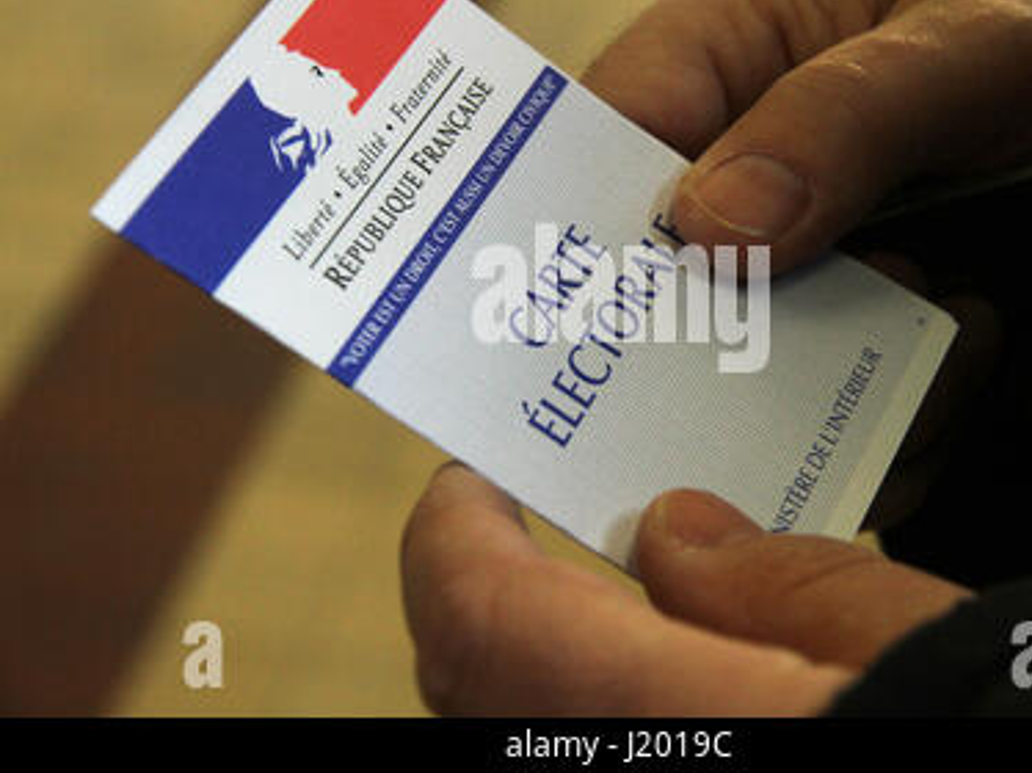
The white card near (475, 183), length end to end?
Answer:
5.6 in
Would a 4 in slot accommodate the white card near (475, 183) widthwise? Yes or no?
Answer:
Yes
